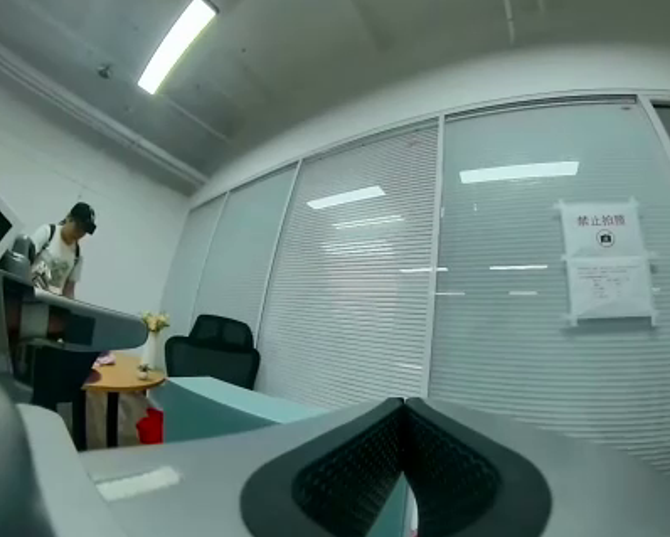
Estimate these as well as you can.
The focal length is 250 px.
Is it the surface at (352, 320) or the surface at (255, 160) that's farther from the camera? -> The surface at (255, 160)
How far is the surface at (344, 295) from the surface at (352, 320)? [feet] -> 0.5 feet
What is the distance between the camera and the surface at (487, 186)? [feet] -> 3.1 feet
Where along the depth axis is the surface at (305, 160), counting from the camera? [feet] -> 6.1 feet
